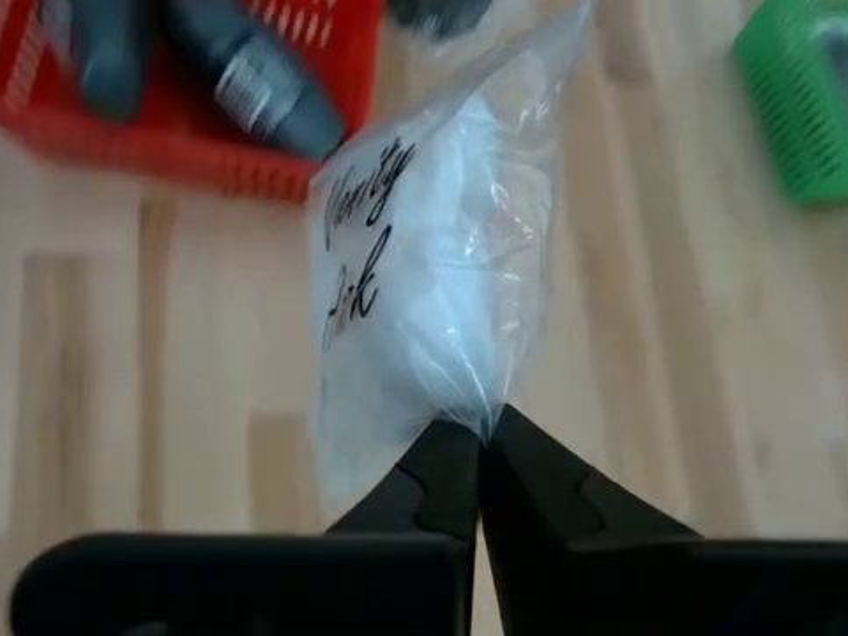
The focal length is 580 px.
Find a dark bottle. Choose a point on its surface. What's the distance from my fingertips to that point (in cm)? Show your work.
Where the fingertips would meet: pixel (478, 418), depth ≈ 10.9 cm
Dark bottle: pixel (271, 96), depth ≈ 23.3 cm
Ahead = object depth - fingertip depth = 23.3 - 10.9 = 12.4 cm
Right of the fingertips ≈ -7.2 cm
Down from the fingertips ≈ -11.0 cm
Distance = √(ahead² + right² + down²) = √(12.4² + (-7.2)² + (-11.0)²) = 18.1 cm
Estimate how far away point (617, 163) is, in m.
0.343
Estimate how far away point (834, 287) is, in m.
0.373
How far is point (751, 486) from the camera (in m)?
0.317
